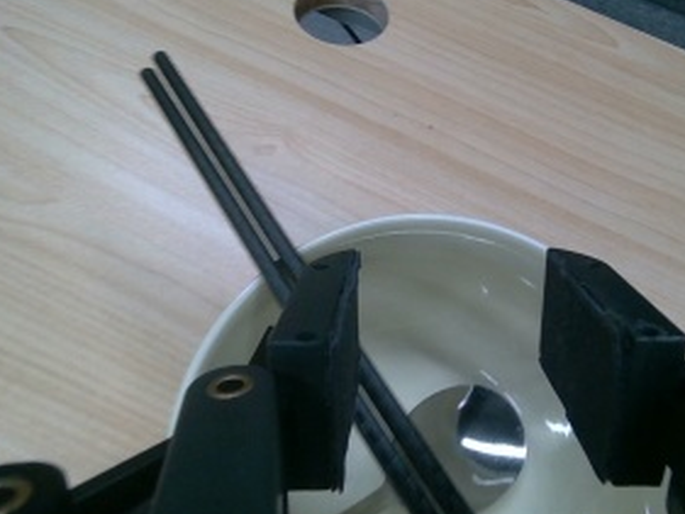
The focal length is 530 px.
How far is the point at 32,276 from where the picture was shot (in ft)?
0.681

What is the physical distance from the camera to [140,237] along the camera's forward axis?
21.7cm

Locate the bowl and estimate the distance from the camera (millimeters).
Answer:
(427,278), 157 millimeters

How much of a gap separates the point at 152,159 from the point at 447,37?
16.2 centimetres

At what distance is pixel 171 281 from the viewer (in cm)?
20.9

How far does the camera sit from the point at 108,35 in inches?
10.42

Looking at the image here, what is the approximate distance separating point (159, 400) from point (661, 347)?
0.543 ft

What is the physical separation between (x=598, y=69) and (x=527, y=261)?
18.8 cm

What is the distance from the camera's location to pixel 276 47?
0.877ft

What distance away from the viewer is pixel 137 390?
0.190m

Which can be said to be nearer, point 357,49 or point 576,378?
point 576,378

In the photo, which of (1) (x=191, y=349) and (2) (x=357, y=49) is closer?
(1) (x=191, y=349)

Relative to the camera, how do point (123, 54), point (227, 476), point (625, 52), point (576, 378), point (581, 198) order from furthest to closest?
point (625, 52) → point (123, 54) → point (581, 198) → point (576, 378) → point (227, 476)

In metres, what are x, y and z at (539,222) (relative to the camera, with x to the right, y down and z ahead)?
(0.088, -0.015, 0.227)

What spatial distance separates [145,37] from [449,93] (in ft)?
0.490

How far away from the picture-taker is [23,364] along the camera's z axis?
19.3cm

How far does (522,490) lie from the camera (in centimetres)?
16.1

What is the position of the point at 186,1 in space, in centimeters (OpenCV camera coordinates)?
(-7.8, -13.0, 27.8)
